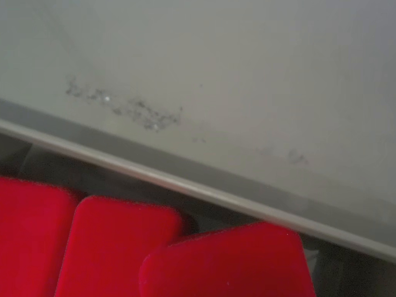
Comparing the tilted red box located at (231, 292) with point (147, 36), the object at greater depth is point (147, 36).
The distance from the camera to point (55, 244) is 12.8 cm.
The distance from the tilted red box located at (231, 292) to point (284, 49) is 8.2 cm.
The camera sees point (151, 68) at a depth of 10.4 cm.
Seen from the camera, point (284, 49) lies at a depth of 9.7 cm.
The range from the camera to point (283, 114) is 8.9 cm.
